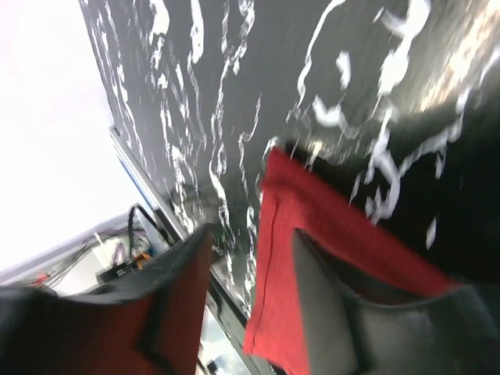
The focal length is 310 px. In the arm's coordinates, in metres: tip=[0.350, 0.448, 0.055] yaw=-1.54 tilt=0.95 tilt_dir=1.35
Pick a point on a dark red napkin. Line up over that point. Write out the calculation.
Dark red napkin: pixel (299, 201)
Where the gripper would land: (288, 209)
Gap right in the picture ≈ 0.006 m
Gap up in the picture ≈ 0.008 m
Picture right, in the arm's axes = (cos(yaw), sin(yaw)) = (cos(-1.54), sin(-1.54)) = (0.031, -1.000)
Picture up, in the arm's axes = (-sin(yaw), cos(yaw)) = (1.000, 0.031)
Move = gap right · picture right + gap up · picture up = 0.006 · (0.031, -1.000) + 0.008 · (1.000, 0.031) = (0.008, -0.006) m
Goal = tip + move = (0.350, 0.448) + (0.008, -0.006) = (0.358, 0.442) m
Distance to move = √(0.008² + (-0.006)²) = 0.010 m
Lined up before the move (within 0.02 m)? 0.010 < 0.02, so yes
